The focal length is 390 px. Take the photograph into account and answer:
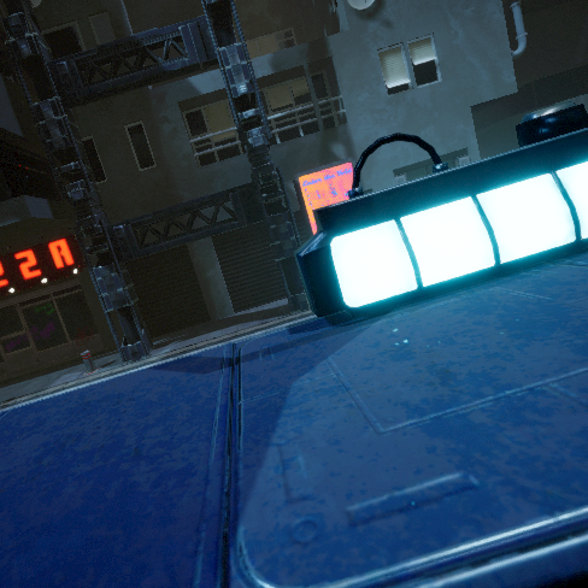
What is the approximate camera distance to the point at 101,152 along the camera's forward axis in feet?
35.1

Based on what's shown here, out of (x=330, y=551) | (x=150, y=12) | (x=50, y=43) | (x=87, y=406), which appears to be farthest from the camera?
(x=150, y=12)

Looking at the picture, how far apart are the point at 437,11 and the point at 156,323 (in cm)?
1243

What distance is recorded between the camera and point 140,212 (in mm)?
11102

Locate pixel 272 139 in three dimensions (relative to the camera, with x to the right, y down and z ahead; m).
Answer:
(-0.73, -4.97, 12.30)

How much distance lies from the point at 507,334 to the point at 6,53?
45.8 feet

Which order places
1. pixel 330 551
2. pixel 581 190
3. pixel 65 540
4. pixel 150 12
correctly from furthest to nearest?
pixel 150 12, pixel 581 190, pixel 65 540, pixel 330 551

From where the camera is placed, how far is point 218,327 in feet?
35.5

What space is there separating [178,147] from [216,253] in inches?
129

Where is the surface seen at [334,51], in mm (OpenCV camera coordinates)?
(1116, -7023, 11223)

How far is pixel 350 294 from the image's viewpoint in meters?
1.36

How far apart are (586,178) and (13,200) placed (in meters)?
9.75

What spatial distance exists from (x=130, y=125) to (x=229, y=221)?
445 cm

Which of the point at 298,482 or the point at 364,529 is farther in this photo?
the point at 298,482

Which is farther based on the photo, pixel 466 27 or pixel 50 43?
pixel 466 27

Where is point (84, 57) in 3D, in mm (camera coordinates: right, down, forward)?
(-4983, -5626, 8648)

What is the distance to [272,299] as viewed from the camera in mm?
12202

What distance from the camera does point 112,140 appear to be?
10681mm

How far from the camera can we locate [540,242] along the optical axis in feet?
4.67

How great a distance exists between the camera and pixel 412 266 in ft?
4.51

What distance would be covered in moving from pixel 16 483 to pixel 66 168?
9.79 meters

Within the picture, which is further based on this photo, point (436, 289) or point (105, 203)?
point (105, 203)

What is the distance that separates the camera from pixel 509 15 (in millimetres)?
14345
